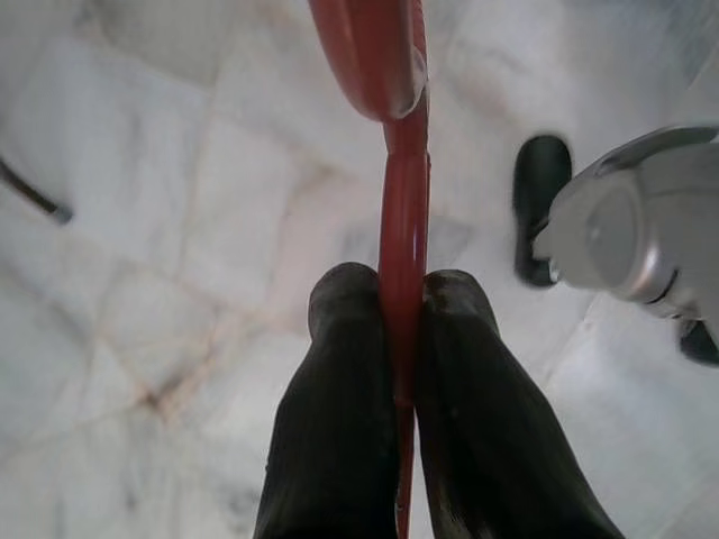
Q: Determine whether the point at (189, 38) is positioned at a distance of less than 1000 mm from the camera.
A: yep
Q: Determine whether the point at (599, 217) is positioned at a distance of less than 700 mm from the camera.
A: yep
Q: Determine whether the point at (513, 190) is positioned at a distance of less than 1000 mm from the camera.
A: yep
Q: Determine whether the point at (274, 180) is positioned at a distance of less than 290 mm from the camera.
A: nope
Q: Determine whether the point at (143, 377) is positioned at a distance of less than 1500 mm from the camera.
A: yep
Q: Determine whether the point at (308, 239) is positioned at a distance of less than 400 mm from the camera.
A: nope
